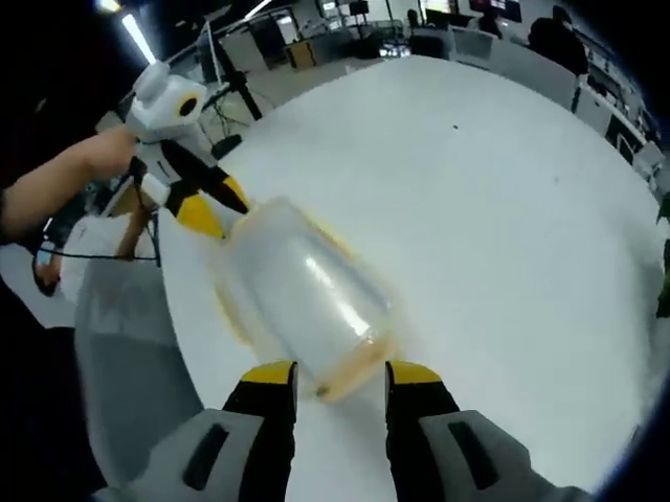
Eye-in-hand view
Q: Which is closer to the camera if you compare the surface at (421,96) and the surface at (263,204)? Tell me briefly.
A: Should be the surface at (263,204).
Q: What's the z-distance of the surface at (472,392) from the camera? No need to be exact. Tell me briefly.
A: 15 centimetres, roughly.
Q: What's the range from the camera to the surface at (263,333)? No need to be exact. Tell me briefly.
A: 23 centimetres or so.
